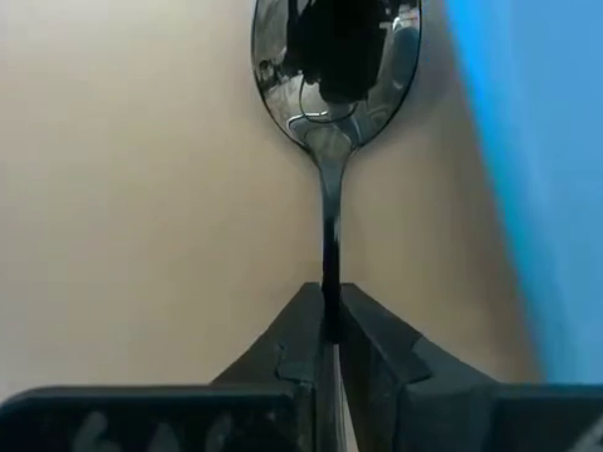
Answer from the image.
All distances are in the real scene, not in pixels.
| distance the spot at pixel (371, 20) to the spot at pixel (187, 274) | 0.091 m. |
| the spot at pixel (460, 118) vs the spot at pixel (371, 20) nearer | The spot at pixel (371, 20). |
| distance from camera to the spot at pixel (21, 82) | 0.121 m. |
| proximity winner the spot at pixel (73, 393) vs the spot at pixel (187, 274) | The spot at pixel (73, 393). |
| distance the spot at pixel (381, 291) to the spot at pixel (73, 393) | 0.107 m. |
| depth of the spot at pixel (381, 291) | 0.131 m. |
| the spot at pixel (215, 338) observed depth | 0.132 m. |
